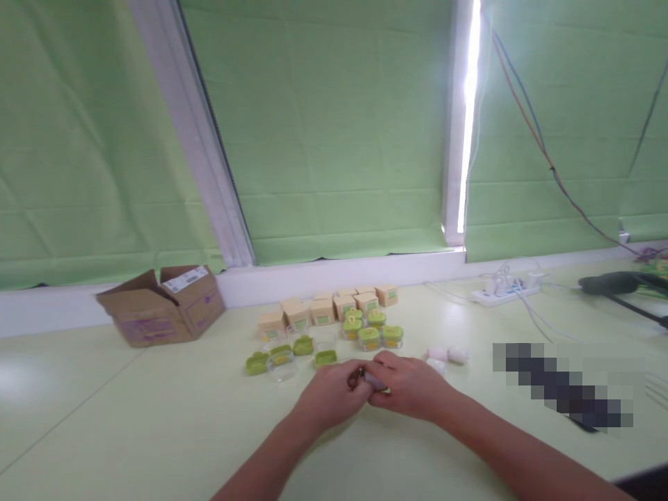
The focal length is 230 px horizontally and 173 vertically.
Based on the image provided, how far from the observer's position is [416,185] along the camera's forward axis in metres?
0.783

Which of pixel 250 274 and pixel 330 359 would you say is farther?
pixel 250 274

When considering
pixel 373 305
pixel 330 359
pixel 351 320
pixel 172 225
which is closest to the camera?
pixel 330 359

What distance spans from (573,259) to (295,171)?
42.56 inches

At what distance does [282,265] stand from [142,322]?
37.3cm

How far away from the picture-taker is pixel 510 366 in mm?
371

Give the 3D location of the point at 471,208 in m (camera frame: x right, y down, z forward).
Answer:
(0.475, -0.193, 0.722)

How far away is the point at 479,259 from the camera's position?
0.758 m

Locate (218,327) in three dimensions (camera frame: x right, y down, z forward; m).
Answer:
(-0.286, 0.258, 0.623)

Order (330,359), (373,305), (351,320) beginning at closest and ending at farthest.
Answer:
(330,359), (351,320), (373,305)

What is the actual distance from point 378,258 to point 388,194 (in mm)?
308

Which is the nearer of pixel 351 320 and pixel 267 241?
pixel 351 320

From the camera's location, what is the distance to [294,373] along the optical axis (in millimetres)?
430

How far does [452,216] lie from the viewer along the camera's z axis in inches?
31.67

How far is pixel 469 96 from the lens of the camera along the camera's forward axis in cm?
65.2

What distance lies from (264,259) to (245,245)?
0.090 m

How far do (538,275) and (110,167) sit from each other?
52.91 inches

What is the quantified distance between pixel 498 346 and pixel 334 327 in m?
0.357

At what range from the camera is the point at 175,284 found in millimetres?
616

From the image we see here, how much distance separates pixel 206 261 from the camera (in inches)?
33.19

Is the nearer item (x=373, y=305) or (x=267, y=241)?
(x=373, y=305)

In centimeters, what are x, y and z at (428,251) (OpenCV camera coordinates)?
(34.8, 0.6, 79.1)

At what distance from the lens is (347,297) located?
62.7 cm
